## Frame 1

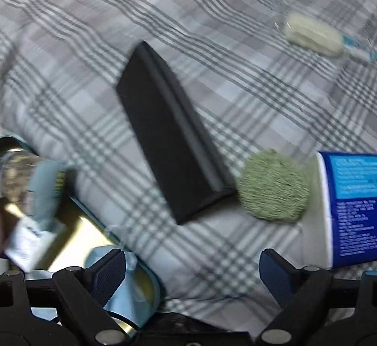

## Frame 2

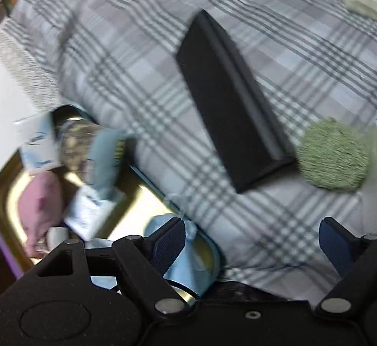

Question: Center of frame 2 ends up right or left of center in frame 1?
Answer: left

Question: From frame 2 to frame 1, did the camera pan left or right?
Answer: right

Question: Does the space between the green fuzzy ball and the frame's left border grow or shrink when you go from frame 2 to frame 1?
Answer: shrink

